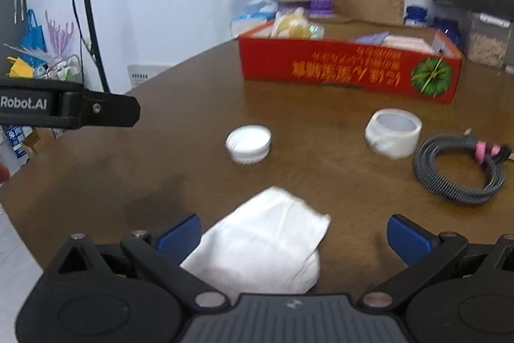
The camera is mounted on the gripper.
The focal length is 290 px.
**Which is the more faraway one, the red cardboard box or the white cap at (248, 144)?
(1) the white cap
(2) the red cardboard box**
(2)

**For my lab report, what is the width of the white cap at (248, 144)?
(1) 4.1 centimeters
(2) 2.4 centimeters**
(1)

